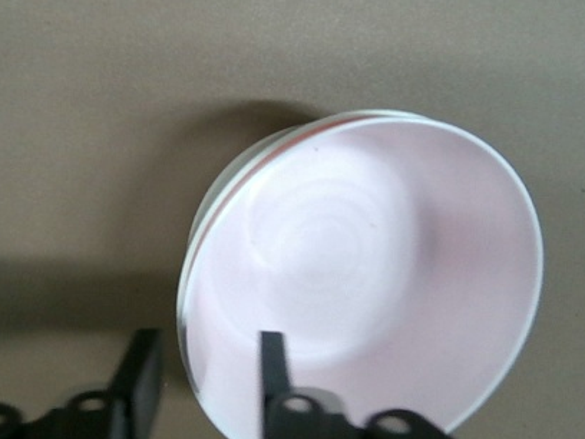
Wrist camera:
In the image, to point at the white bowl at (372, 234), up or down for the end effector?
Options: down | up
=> up
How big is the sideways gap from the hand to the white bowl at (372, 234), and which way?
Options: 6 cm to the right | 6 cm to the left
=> 6 cm to the right
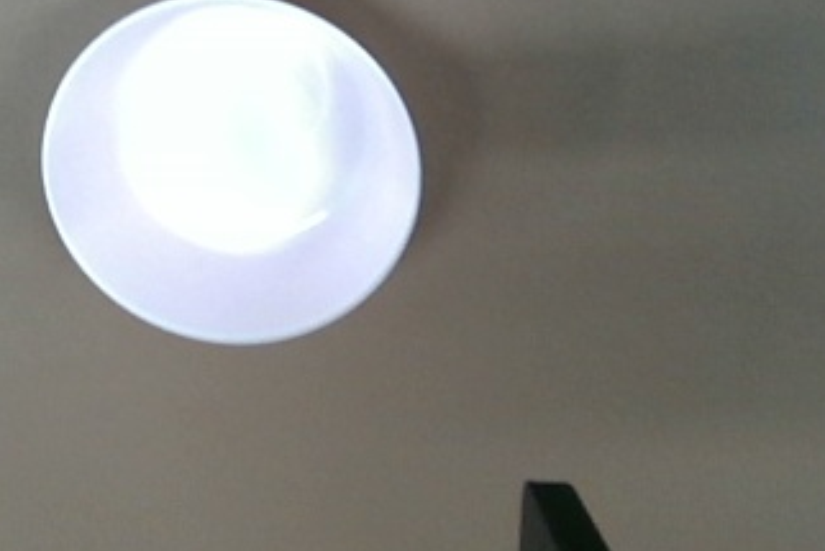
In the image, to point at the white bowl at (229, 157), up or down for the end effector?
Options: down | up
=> up
